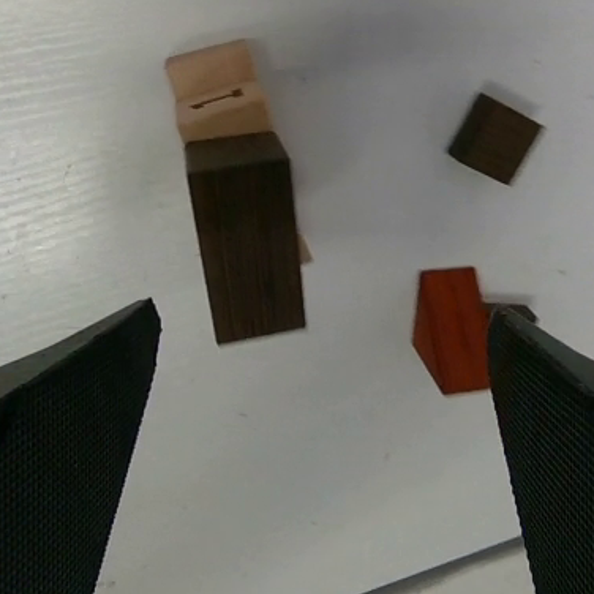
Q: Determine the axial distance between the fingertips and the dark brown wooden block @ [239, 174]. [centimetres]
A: 4.3 cm.
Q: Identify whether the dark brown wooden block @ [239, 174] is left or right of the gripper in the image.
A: Left.
